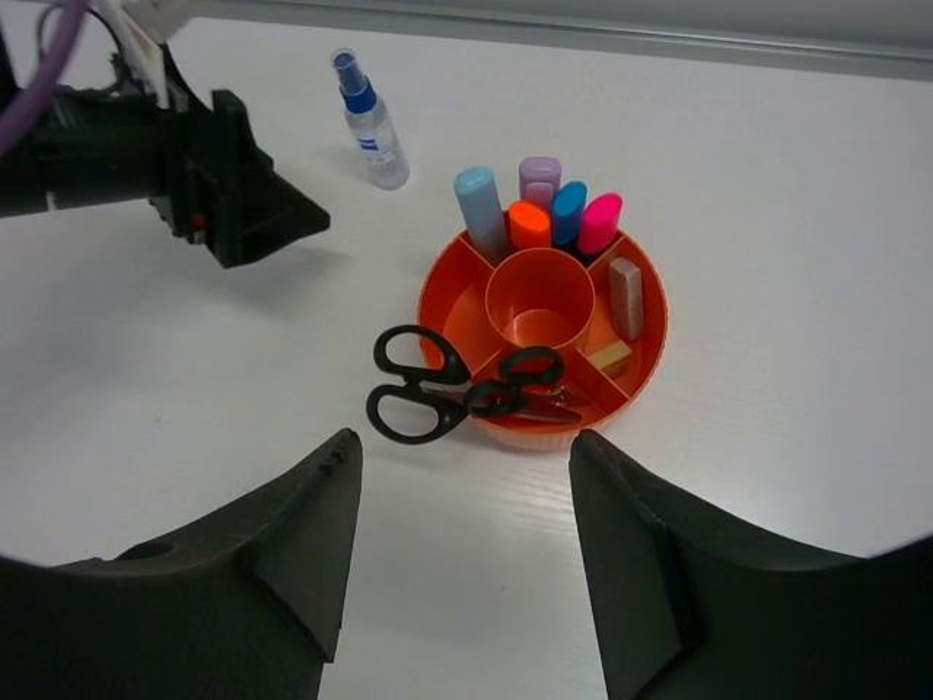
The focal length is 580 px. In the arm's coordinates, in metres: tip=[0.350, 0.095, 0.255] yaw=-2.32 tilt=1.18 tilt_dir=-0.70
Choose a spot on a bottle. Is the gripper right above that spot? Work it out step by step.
Bottle: pixel (366, 124)
Going straight down, the gripper lands at: (515, 511)
Error right in the image ≈ -0.096 m
Error up in the image ≈ 0.267 m
Image right, in the arm's axes = (cos(yaw), sin(yaw)) = (cos(-2.32), sin(-2.32)) = (-0.681, -0.732)
Image up, in the arm's axes = (-sin(yaw), cos(yaw)) = (0.732, -0.681)
Move = error right · image right + error up · image up = -0.096 · (-0.681, -0.732) + 0.267 · (0.732, -0.681) = (0.261, -0.112) m
New position = tip + move = (0.350, 0.095) + (0.261, -0.112) = (0.611, -0.017) m
Distance to move = √(0.261² + (-0.112)²) = 0.284 m
Lined up (within 0.02 m)? 0.284 ≥ 0.02, so no
